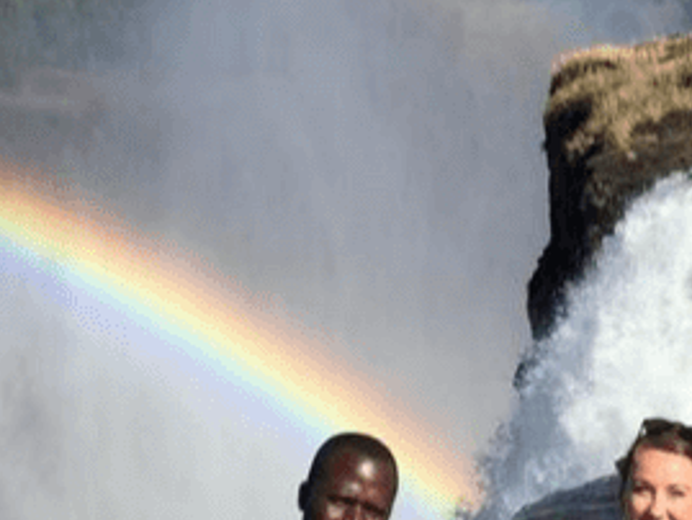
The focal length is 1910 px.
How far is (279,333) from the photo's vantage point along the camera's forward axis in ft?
184

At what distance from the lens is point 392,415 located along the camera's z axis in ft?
154

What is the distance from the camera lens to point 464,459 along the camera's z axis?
44931 mm

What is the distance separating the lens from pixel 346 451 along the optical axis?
5.13 m

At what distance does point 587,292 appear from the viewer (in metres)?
21.9

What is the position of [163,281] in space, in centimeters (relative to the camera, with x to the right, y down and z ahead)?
(-483, 60, 5182)

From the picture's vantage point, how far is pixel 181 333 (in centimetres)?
3768

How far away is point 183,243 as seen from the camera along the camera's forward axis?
62320 millimetres

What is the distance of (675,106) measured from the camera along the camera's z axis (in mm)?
28282

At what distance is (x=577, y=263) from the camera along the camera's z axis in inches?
1006

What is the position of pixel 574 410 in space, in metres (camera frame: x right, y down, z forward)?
(2.35, 1.55, 19.58)

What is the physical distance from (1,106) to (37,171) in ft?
37.2

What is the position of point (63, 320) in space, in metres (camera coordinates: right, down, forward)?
(-4.81, 1.05, 33.46)
